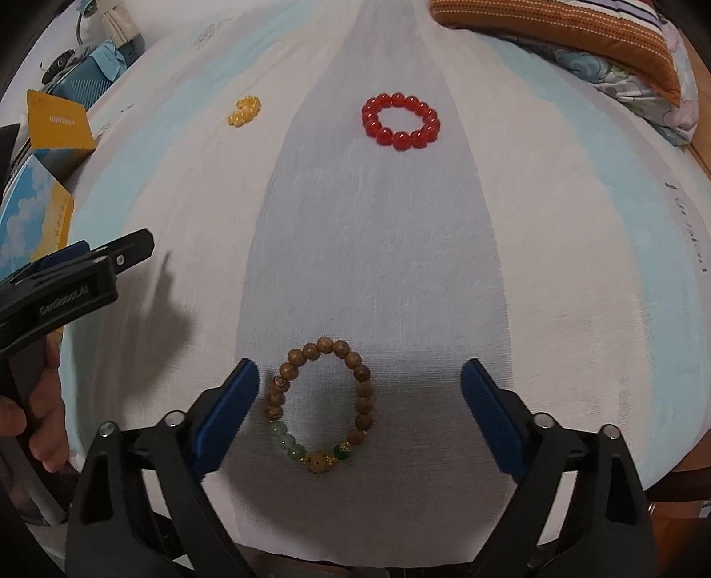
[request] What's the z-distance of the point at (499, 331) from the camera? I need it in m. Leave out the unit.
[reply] 0.134
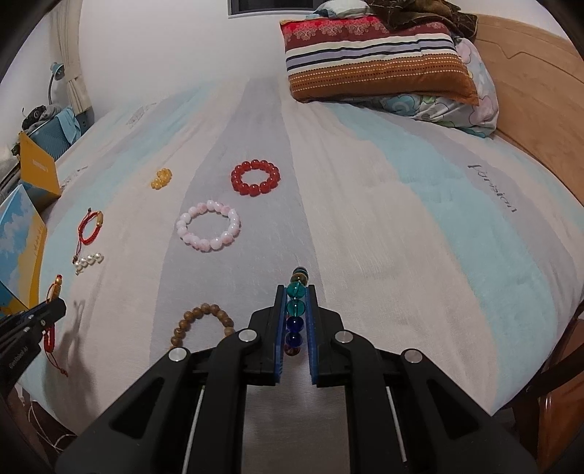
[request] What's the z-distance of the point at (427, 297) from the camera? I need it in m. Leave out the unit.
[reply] 0.167
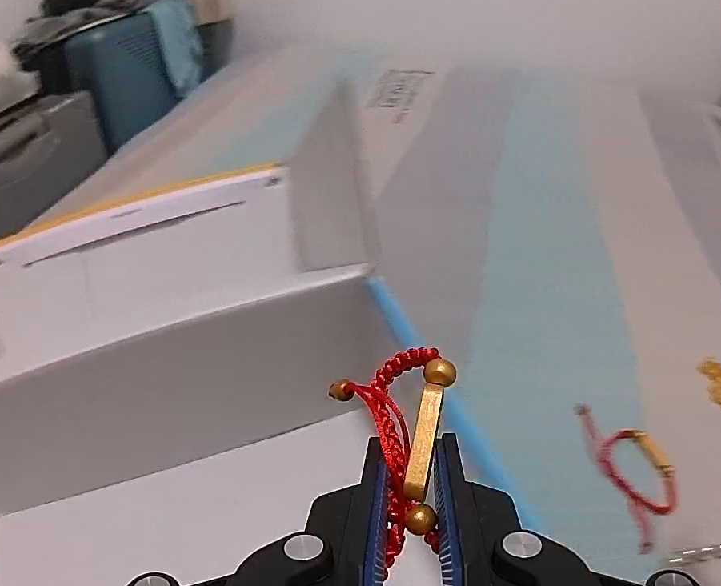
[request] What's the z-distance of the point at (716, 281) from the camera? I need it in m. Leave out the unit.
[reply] 0.476
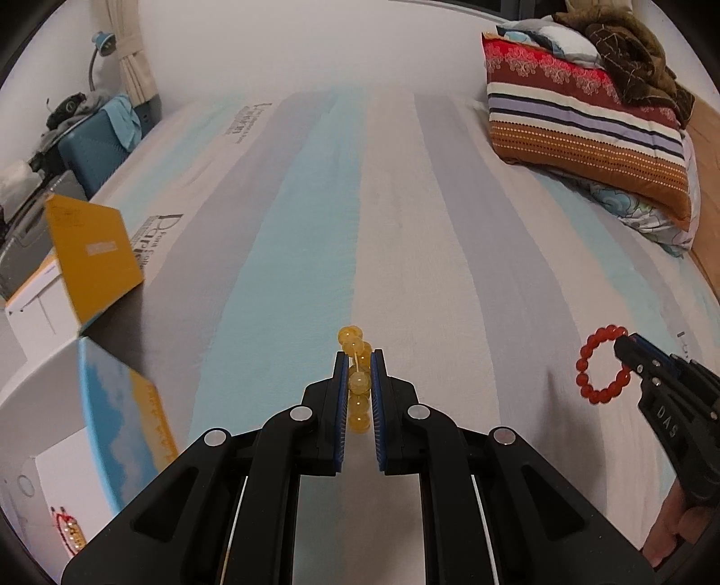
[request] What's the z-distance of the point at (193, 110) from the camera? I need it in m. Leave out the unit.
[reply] 0.739
